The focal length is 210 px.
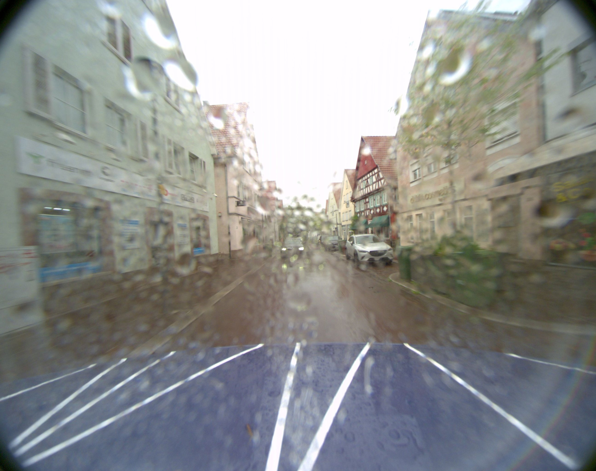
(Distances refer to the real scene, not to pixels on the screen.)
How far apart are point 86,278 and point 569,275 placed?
13.1 metres

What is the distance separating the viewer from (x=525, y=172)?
16.7 ft

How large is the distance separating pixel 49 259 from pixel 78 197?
5.02 ft

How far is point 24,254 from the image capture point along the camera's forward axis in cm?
400

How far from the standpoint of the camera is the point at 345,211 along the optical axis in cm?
3489

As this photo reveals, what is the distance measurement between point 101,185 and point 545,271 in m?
13.4

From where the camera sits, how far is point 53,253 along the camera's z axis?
15.7ft

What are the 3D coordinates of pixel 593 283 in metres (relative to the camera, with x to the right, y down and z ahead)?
(7.26, 1.13, 5.16)

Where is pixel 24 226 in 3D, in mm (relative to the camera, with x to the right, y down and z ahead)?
(-5267, -218, 4010)

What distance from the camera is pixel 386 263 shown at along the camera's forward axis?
31.5 ft

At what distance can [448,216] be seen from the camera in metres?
11.3

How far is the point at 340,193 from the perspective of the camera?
145 feet

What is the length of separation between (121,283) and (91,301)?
858mm

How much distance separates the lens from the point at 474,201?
9371 millimetres

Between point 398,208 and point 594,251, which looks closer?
point 594,251

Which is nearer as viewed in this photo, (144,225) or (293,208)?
(144,225)

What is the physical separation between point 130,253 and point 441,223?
14073 millimetres

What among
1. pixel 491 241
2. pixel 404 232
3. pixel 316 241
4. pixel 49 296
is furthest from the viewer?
pixel 316 241

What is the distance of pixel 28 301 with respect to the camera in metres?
3.78

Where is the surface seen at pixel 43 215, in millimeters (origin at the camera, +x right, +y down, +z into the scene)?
(-5616, -497, 4597)

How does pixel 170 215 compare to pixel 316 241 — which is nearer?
pixel 170 215

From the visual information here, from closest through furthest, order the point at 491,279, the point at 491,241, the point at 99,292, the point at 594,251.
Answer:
the point at 491,279 → the point at 99,292 → the point at 594,251 → the point at 491,241

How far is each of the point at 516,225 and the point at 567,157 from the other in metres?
5.51
